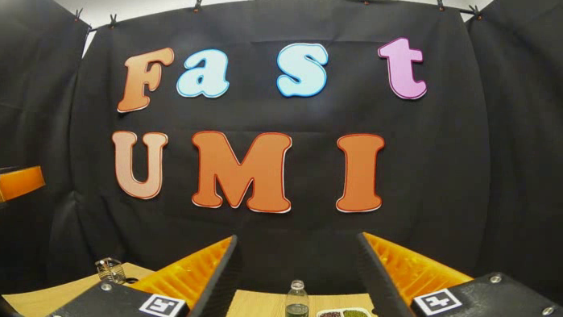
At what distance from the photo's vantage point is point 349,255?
0.837 metres

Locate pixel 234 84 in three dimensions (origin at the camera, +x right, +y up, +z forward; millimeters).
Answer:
(-176, 308, 910)

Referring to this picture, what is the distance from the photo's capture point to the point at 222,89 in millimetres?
900

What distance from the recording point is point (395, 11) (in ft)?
3.094

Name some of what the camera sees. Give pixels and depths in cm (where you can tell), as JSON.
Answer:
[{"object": "small bottle", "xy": [296, 307], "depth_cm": 52.4}, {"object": "glass", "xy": [109, 269]}]

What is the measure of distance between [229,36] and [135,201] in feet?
2.812

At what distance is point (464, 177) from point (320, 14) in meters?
0.980

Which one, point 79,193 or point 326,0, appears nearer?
point 79,193

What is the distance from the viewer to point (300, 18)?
0.952 m

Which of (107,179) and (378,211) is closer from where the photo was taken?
(378,211)

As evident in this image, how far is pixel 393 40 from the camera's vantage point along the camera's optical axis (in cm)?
90.9

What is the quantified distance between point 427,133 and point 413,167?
156 millimetres

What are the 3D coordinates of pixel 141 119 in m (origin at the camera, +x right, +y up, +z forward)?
(-0.565, 0.157, 0.918)

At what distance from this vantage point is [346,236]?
2.763 ft

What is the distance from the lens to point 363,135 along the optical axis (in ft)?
2.827

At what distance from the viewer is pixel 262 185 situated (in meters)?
0.869

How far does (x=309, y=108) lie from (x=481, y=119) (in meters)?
0.724

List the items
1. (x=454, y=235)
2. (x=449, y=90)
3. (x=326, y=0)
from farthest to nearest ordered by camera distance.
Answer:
(x=326, y=0) > (x=449, y=90) > (x=454, y=235)
